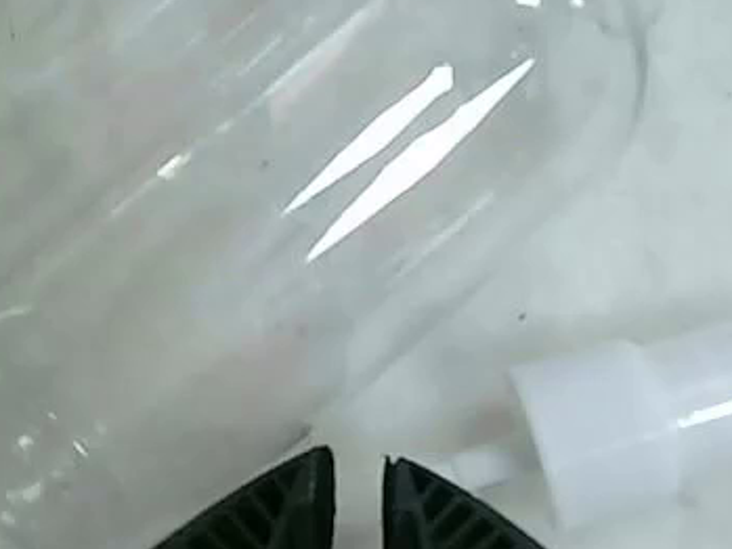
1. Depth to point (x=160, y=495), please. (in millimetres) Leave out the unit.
137
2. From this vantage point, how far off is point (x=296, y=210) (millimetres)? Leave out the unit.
141
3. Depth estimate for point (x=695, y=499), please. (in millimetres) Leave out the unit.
134
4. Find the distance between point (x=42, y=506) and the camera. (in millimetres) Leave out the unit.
137
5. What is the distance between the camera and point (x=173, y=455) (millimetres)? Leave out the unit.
138
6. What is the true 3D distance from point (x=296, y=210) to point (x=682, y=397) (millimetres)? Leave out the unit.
61
